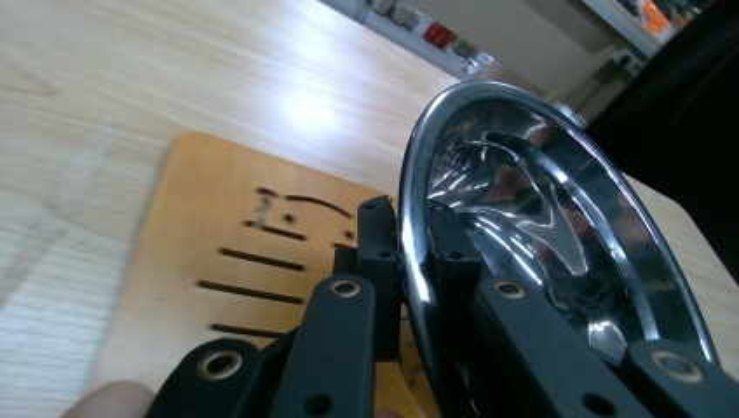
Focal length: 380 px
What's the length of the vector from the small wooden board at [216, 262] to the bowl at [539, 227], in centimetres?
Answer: Approximately 14.2cm
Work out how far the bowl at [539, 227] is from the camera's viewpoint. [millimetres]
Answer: Approximately 176mm
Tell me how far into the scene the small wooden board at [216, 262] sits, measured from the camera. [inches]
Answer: Approximately 5.7in
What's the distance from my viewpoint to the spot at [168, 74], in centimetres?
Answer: Approximately 18.7cm
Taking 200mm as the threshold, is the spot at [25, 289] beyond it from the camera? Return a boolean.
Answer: False
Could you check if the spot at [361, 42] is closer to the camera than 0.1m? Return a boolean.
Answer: False
